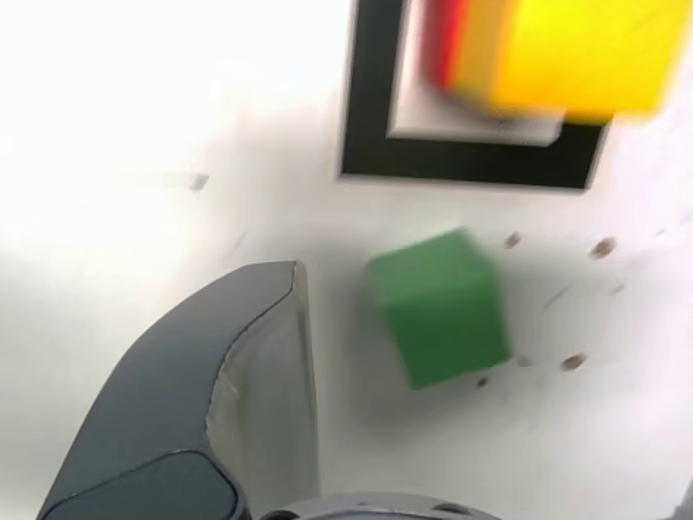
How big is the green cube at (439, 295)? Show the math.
True span ≈ 5.3 cm
Edges: (422, 243), (464, 372)
Span in pixels = √((464 − 422)² + (372 − 243)²) = 136 px
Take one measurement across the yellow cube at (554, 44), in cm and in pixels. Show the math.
True span ≈ 4.9 cm
Edges: (464, 44), (681, 44)
Span in pixels = 681 − 464 = 217 px
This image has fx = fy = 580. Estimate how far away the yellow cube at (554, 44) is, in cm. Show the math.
Depth = focal length × true span ÷ span in pixels = 580 × 4.9 ÷ 217 = 13.1 cm
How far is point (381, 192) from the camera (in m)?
0.222
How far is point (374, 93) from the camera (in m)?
0.204
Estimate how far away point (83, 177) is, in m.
0.218
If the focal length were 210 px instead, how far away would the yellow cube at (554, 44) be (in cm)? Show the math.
Depth = focal length × true span ÷ span in pixels = 210 × 4.9 ÷ 217 = 4.7 cm
